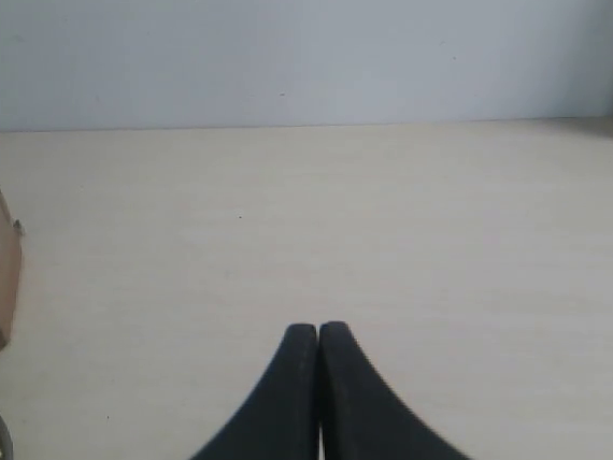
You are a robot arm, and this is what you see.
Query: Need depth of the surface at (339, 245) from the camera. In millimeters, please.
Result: Around 461 millimeters.
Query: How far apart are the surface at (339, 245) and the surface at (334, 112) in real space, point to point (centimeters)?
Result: 26.1 centimeters or so.
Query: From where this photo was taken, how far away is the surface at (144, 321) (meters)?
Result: Roughly 0.399 meters from the viewpoint.
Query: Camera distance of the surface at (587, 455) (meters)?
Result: Maybe 0.294 meters.
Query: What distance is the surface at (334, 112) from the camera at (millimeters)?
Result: Roughly 665 millimeters.
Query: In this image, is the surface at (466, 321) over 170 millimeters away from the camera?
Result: Yes.
